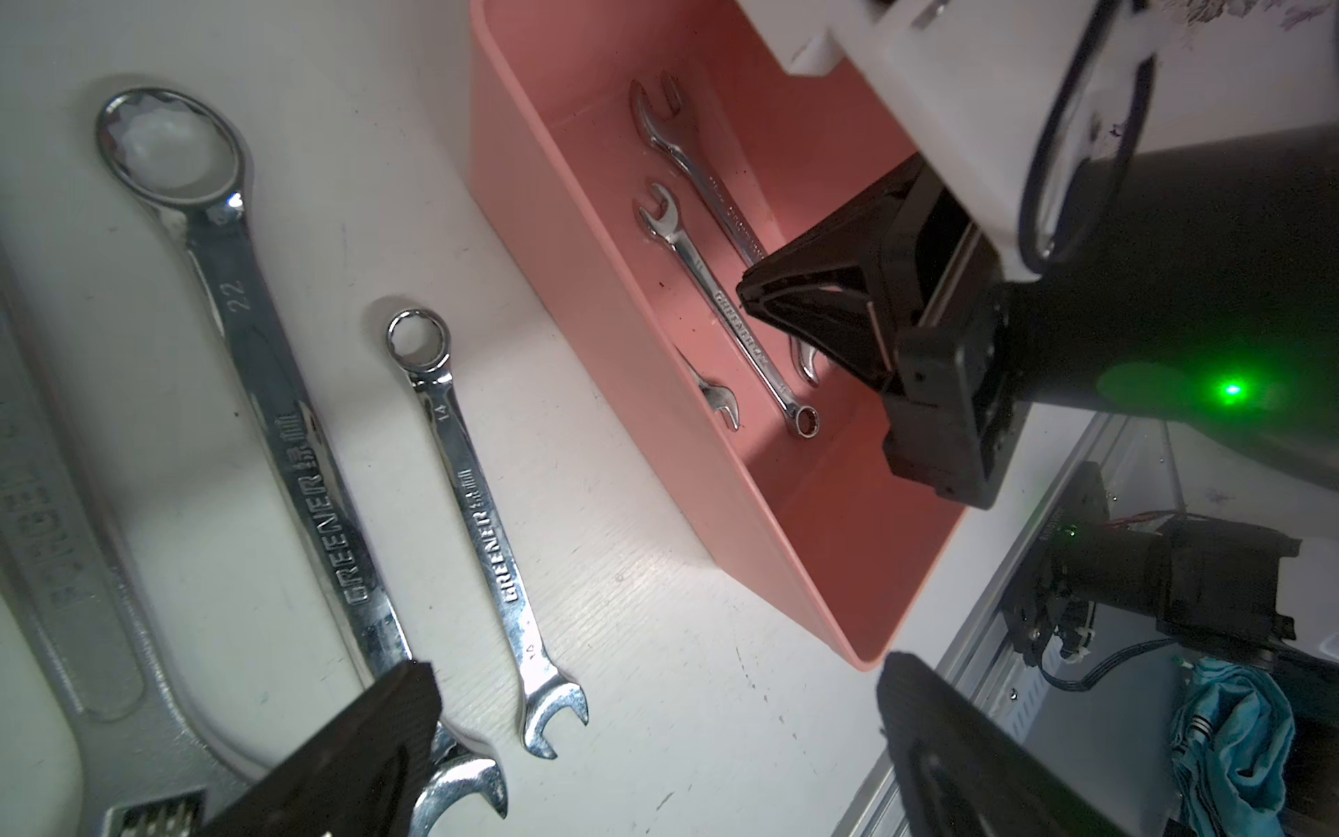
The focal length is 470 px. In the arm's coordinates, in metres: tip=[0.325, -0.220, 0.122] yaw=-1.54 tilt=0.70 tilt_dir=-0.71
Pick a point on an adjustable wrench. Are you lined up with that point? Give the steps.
Adjustable wrench: at (160, 782)
Spot straight below the gripper: (528, 553)
Error right in the picture ≈ -0.105 m
Error up in the picture ≈ -0.047 m
Picture right, in the arm's axes = (cos(yaw), sin(yaw)) = (cos(-1.54), sin(-1.54)) = (0.031, -1.000)
Picture up, in the arm's axes = (-sin(yaw), cos(yaw)) = (1.000, 0.031)
Move = error right * picture right + error up * picture up = -0.105 * (0.031, -1.000) + (-0.047) * (1.000, 0.031) = (-0.050, 0.104) m
New position = tip + move = (0.325, -0.220) + (-0.050, 0.104) = (0.275, -0.116) m
Length of the move = sqrt((-0.050)^2 + 0.104^2) = 0.115 m
Lined up (within 0.02 m)? 0.115 >= 0.02, so no
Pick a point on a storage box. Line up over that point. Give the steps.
Storage box: at (541, 178)
Spot straight below the gripper: (528, 553)
Error right in the picture ≈ -0.013 m (measured in the arm's xy plane; from this camera angle, the point appears right of the landing spot)
Error up in the picture ≈ 0.113 m
Picture right, in the arm's axes = (cos(yaw), sin(yaw)) = (cos(-1.54), sin(-1.54)) = (0.031, -1.000)
Picture up, in the arm's axes = (-sin(yaw), cos(yaw)) = (1.000, 0.031)
Move = error right * picture right + error up * picture up = -0.013 * (0.031, -1.000) + 0.113 * (1.000, 0.031) = (0.113, 0.017) m
New position = tip + move = (0.325, -0.220) + (0.113, 0.017) = (0.438, -0.203) m
Length of the move = sqrt(0.113^2 + 0.017^2) = 0.114 m
Lined up already (within 0.02 m)? 0.114 >= 0.02, so no
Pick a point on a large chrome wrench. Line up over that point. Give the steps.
Large chrome wrench: at (197, 210)
Spot straight below the gripper: (528, 553)
Error right in the picture ≈ -0.100 m
Error up in the picture ≈ 0.109 m
Picture right, in the arm's axes = (cos(yaw), sin(yaw)) = (cos(-1.54), sin(-1.54)) = (0.031, -1.000)
Picture up, in the arm's axes = (-sin(yaw), cos(yaw)) = (1.000, 0.031)
Move = error right * picture right + error up * picture up = -0.100 * (0.031, -1.000) + 0.109 * (1.000, 0.031) = (0.106, 0.103) m
New position = tip + move = (0.325, -0.220) + (0.106, 0.103) = (0.431, -0.117) m
Length of the move = sqrt(0.106^2 + 0.103^2) = 0.148 m
Lined up already (within 0.02 m)? 0.148 >= 0.02, so no
